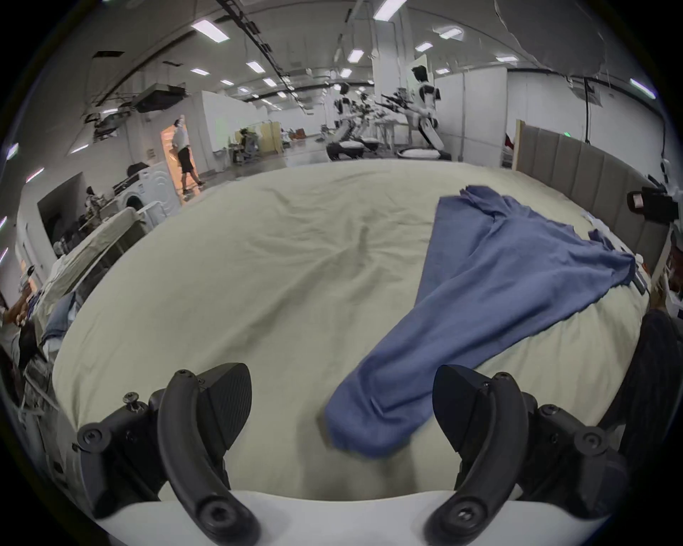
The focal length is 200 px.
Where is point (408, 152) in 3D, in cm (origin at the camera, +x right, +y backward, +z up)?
(85.6, -220.6, 156.7)

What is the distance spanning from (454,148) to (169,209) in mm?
4579

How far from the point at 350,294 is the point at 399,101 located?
101.57 inches

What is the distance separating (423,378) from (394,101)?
267.3 centimetres

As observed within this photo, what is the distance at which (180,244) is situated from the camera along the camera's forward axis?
344 millimetres

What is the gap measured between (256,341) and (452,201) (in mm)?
414

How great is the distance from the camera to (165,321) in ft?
0.595

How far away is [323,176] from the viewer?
60.5 centimetres

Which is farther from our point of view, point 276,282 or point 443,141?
point 443,141

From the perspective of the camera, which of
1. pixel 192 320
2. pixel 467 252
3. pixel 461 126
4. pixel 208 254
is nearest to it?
pixel 192 320

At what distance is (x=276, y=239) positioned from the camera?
0.296 metres

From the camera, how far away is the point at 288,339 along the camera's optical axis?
0.162m

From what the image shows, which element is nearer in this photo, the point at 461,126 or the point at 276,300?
the point at 276,300

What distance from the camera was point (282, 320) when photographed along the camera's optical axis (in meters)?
0.177

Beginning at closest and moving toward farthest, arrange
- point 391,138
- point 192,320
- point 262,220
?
point 192,320 → point 262,220 → point 391,138

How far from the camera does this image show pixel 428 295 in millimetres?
177

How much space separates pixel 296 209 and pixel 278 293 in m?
0.240

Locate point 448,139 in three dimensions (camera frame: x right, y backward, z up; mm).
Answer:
(2032, -2935, 2571)

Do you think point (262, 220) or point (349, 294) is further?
point (262, 220)

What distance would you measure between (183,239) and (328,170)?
54.2 centimetres

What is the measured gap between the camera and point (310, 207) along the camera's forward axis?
38.6 cm

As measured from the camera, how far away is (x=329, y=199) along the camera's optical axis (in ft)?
1.371

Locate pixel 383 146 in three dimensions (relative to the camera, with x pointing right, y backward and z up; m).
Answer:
(1.044, -4.315, 3.160)
